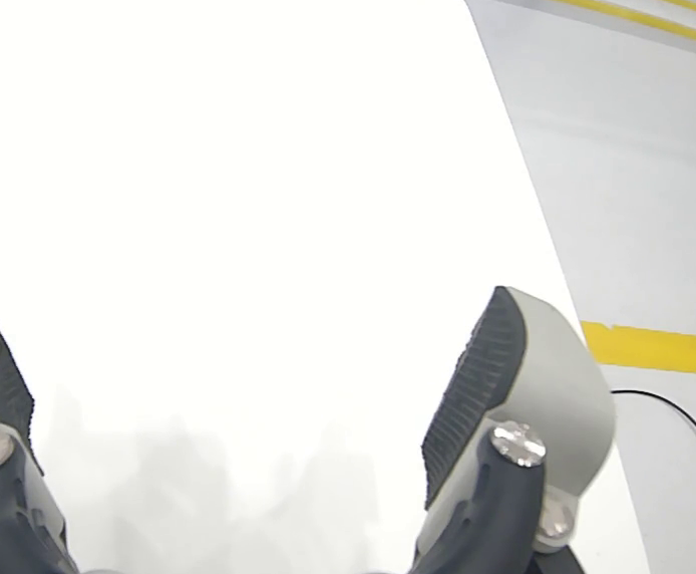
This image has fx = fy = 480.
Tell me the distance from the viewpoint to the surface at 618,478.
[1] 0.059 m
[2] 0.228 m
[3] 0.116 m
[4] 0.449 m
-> [2]
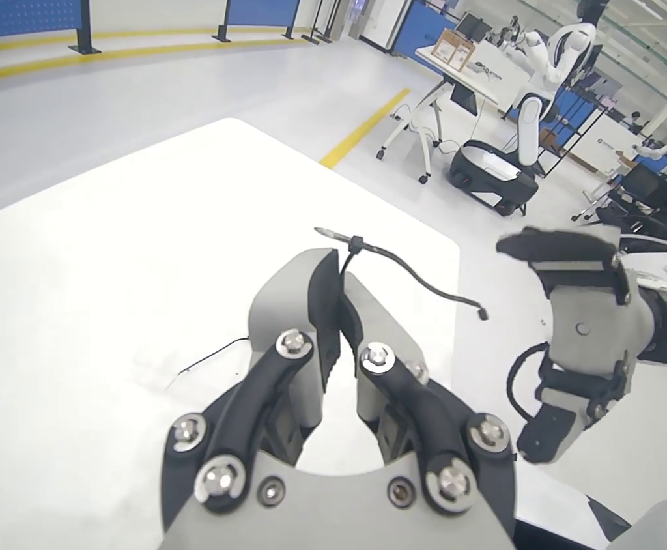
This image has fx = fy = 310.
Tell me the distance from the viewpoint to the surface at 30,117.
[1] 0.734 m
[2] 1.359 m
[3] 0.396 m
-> [2]
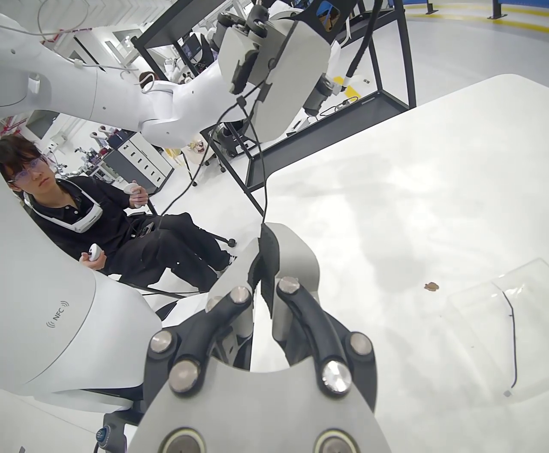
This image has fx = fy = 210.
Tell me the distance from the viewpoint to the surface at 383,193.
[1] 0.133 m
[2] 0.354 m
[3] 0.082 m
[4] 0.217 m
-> [2]
